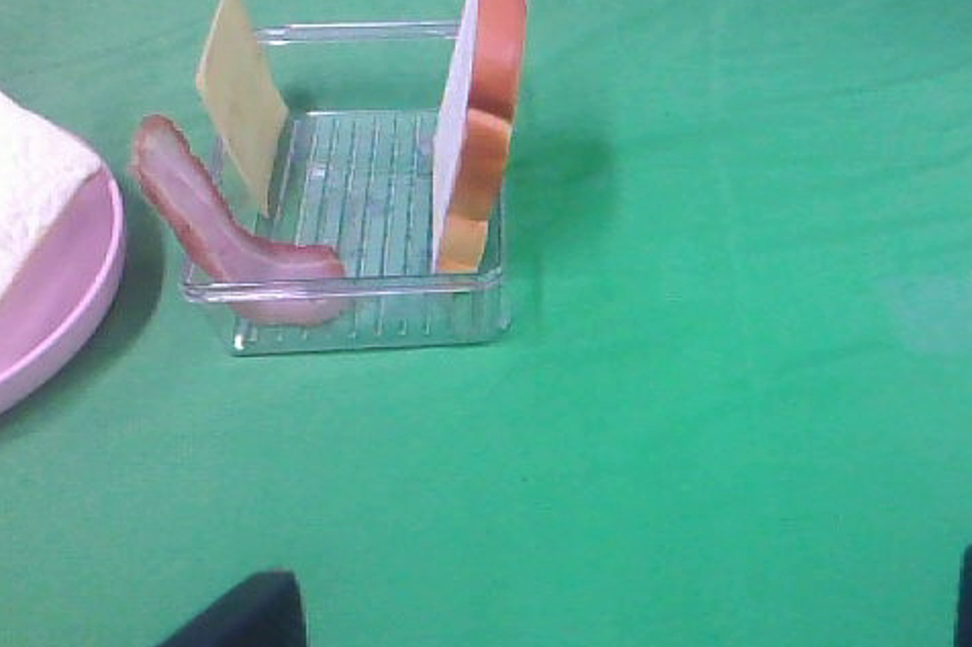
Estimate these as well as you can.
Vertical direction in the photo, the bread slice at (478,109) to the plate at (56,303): down.
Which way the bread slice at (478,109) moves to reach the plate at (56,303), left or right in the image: left.
